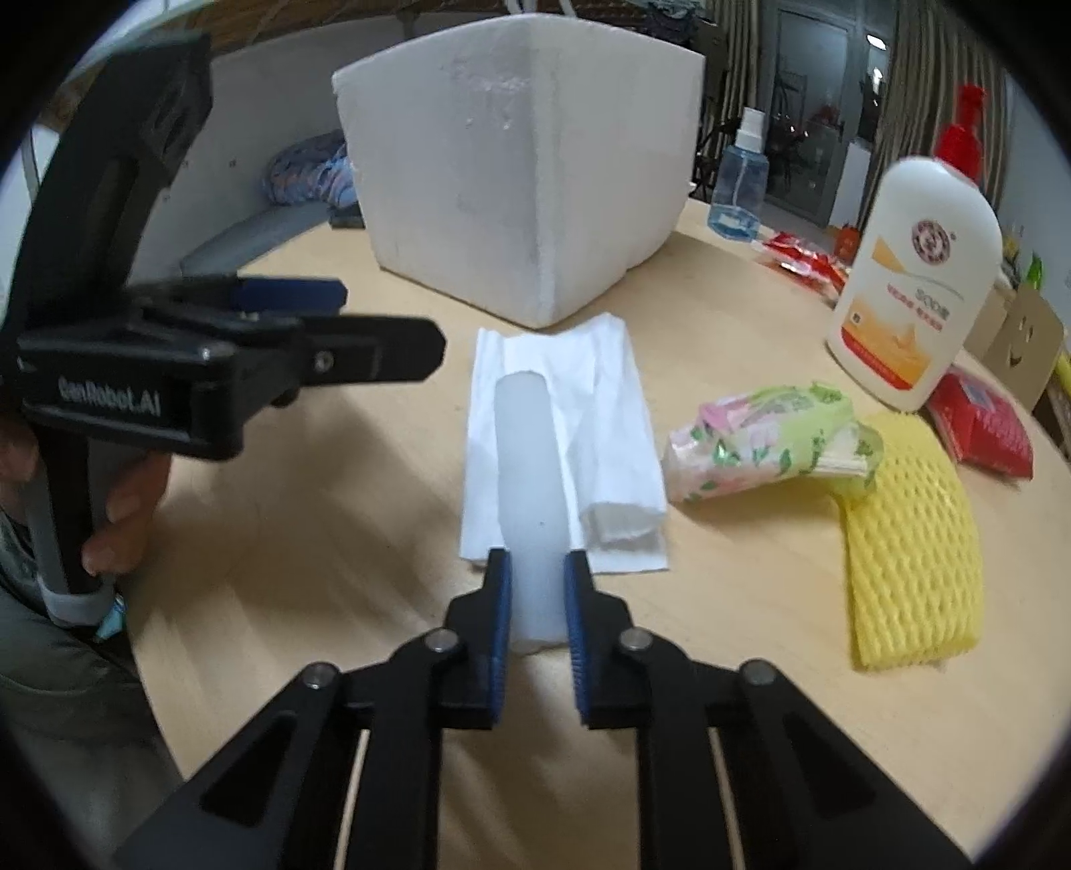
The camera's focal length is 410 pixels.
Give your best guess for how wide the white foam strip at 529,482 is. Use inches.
I'd estimate 1 inch.
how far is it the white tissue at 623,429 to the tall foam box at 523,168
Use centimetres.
approx 11 centimetres
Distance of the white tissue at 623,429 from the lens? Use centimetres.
The white tissue at 623,429 sits about 13 centimetres away.
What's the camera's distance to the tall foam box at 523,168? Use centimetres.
About 14 centimetres.
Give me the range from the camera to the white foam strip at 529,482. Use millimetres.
It's roughly 141 millimetres from the lens.
